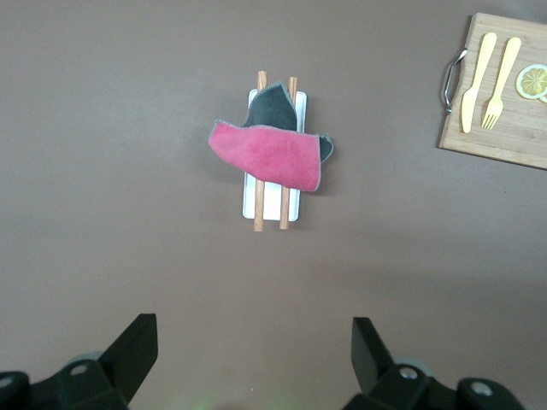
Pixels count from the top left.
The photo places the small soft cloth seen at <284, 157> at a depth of 0.502 meters.
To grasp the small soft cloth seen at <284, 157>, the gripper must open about 0.080 meters.
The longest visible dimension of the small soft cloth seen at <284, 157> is 0.186 meters.
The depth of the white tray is 0.635 meters.
